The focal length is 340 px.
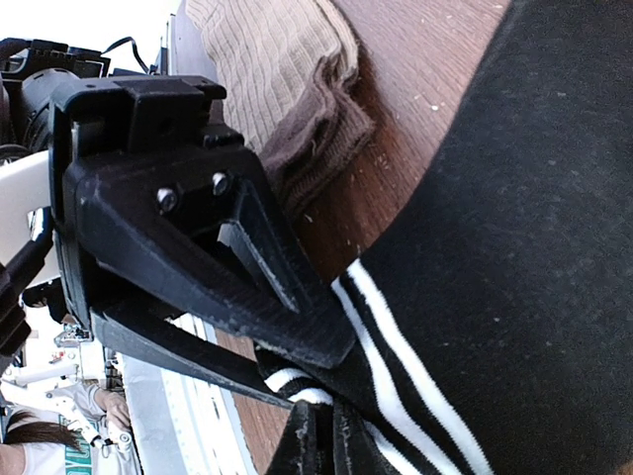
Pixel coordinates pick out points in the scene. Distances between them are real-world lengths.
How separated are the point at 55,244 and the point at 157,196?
59 mm

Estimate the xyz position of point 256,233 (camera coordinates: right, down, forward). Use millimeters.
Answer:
(-20, -1, 103)

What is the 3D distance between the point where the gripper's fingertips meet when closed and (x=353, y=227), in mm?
58

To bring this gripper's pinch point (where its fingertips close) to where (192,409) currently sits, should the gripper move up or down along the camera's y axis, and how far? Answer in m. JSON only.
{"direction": "down", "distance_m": 0.070}

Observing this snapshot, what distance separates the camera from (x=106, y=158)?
3.06 inches

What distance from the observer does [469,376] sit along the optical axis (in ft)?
0.210

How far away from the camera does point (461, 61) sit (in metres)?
0.072

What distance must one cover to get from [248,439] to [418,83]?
0.169 meters

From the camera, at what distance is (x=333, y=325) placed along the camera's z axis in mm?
88

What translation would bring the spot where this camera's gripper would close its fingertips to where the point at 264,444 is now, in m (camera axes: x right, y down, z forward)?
(-0.028, 0.042, 0.041)

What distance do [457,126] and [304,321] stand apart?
6.2 centimetres

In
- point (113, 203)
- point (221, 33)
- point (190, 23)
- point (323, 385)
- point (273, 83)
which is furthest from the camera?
point (190, 23)

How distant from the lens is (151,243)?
70 mm

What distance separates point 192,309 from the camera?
76mm

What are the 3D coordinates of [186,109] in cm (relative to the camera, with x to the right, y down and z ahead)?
(-4.2, -3.9, 9.4)

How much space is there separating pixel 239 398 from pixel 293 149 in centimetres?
12.3

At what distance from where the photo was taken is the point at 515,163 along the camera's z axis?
62 mm

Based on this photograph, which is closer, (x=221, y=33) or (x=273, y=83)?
(x=273, y=83)

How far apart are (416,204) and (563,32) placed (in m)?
0.056

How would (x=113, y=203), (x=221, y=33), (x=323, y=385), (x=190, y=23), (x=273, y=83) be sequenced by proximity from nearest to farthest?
(x=113, y=203), (x=323, y=385), (x=273, y=83), (x=221, y=33), (x=190, y=23)

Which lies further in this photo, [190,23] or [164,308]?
[190,23]

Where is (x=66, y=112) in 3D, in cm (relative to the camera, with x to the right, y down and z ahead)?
(-6.6, -3.2, 6.6)

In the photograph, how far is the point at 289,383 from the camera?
0.089 meters

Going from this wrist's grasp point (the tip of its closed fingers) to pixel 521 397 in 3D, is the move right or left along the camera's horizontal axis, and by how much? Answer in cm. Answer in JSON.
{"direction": "right", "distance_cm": 3.9}

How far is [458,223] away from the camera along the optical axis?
0.071m

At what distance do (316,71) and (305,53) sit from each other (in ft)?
0.077
